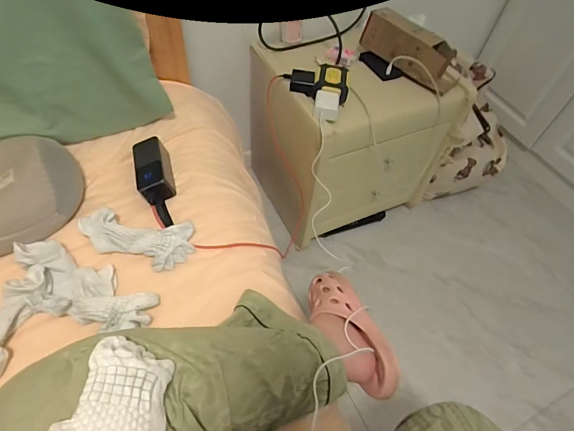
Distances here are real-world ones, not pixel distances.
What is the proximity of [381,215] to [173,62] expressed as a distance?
2.769 feet

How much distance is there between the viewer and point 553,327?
1153 millimetres

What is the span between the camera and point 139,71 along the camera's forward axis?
26.79 inches

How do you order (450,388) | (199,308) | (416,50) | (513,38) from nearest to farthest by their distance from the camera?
(199,308) → (416,50) → (450,388) → (513,38)

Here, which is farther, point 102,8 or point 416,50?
point 416,50

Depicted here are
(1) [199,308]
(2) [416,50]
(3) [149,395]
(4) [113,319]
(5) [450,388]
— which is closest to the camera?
(3) [149,395]

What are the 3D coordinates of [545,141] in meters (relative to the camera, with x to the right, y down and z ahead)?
(0.965, -0.276, 1.385)

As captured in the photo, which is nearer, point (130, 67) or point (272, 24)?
point (130, 67)

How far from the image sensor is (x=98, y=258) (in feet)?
2.011

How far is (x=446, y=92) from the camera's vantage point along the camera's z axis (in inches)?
37.96

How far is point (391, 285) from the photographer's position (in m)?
1.161

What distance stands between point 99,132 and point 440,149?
89.3 cm

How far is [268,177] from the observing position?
1241mm

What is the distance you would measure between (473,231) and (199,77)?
3.538 feet

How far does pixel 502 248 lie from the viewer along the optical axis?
127.6 centimetres

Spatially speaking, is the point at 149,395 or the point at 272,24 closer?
the point at 149,395

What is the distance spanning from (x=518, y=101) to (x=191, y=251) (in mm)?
1437

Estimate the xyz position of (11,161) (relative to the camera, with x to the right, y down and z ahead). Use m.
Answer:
(-0.443, -0.087, 0.596)

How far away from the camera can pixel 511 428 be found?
0.943 m

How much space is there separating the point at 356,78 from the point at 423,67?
165 millimetres

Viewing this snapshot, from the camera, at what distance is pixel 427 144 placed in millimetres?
1053

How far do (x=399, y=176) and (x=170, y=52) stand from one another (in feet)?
2.294

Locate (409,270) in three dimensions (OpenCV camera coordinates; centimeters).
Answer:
(39.6, 18.0, 120.5)
